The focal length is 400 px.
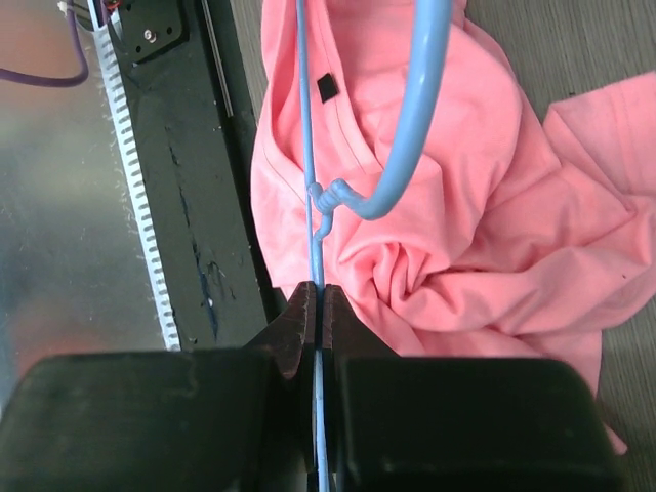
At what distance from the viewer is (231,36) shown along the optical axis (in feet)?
1.151

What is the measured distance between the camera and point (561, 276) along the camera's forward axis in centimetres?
21.8

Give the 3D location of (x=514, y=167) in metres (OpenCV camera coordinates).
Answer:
(0.112, -0.047, 0.241)

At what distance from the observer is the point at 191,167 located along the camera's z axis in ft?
1.202

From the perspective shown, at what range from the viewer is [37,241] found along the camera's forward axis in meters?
0.475

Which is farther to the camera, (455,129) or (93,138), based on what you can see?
(93,138)

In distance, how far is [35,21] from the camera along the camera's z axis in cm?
43.3

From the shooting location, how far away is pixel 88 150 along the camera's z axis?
0.420 meters

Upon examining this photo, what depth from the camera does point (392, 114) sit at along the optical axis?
0.886 ft

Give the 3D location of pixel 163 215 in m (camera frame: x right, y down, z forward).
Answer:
(-0.159, -0.029, 0.384)

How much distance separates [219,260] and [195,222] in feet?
0.141

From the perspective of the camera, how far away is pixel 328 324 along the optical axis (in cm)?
10.2

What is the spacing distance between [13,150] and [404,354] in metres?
0.519

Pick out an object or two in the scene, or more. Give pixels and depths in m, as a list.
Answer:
- t-shirt (472, 246): 0.246 m
- hook (415, 123): 0.066 m

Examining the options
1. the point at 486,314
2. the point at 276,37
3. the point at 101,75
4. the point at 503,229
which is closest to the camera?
the point at 486,314

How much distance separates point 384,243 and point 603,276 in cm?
11.8

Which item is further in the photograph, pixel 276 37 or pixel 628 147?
pixel 276 37

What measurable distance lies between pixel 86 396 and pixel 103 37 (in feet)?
1.549
